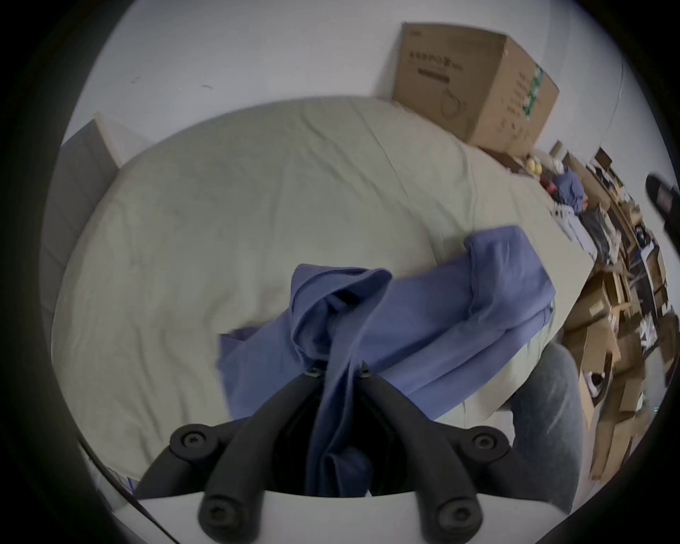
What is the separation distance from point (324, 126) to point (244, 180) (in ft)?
1.01

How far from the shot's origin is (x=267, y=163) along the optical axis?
357mm

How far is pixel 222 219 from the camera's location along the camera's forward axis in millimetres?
276

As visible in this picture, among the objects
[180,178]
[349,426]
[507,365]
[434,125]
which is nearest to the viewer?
[349,426]

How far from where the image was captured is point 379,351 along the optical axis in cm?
19.0

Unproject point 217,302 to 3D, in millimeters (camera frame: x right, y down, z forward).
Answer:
(-148, 36, 212)

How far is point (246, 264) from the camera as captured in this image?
9.43 inches

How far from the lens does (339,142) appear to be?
16.29 inches

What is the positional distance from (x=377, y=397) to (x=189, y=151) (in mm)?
724

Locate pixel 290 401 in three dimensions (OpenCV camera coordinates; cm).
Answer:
(-2.0, 5.1, 6.8)

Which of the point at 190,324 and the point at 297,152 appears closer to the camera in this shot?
the point at 190,324

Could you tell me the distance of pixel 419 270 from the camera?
0.25 meters

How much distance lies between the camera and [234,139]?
0.43 m

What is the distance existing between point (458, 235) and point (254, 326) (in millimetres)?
322

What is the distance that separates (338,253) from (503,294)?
22.9 centimetres

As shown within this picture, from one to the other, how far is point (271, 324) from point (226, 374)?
77mm

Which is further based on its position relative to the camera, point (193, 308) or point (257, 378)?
point (193, 308)

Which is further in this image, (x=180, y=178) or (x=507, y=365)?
(x=180, y=178)

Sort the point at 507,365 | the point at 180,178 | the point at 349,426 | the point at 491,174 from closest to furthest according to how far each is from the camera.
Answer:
the point at 349,426
the point at 507,365
the point at 180,178
the point at 491,174

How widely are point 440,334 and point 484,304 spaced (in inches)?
2.95

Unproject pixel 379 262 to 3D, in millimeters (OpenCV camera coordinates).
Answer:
(49, -12, 251)

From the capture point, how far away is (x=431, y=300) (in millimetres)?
219

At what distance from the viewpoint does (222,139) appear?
442 millimetres
